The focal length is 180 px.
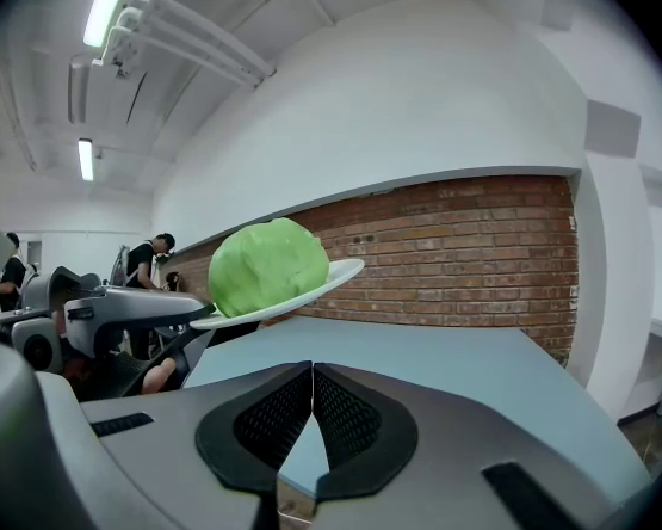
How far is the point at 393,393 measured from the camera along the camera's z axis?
0.070 m

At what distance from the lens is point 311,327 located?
86.0cm

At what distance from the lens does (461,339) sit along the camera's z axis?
22.86 inches

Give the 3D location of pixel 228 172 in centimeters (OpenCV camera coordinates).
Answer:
(-84.5, -79.2, 128.0)

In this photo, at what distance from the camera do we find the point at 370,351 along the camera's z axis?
582 millimetres

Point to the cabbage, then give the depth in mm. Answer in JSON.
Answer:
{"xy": [266, 264], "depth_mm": 91}

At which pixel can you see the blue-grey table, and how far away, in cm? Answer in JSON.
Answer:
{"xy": [455, 362], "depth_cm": 44.4}

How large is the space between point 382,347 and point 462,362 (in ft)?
0.872

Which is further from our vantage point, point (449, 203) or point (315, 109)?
point (315, 109)

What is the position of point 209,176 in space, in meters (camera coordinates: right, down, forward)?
(-1.182, -0.900, 1.450)

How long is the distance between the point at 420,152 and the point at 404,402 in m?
0.866

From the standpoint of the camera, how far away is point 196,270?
6.009 ft

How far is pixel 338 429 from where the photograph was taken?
0.240ft

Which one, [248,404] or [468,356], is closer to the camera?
[248,404]

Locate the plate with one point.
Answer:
(329, 281)

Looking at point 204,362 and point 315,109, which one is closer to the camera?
point 204,362

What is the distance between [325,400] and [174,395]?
76mm

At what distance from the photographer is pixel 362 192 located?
842mm

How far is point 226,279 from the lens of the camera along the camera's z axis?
9.1cm

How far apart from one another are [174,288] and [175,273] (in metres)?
0.209
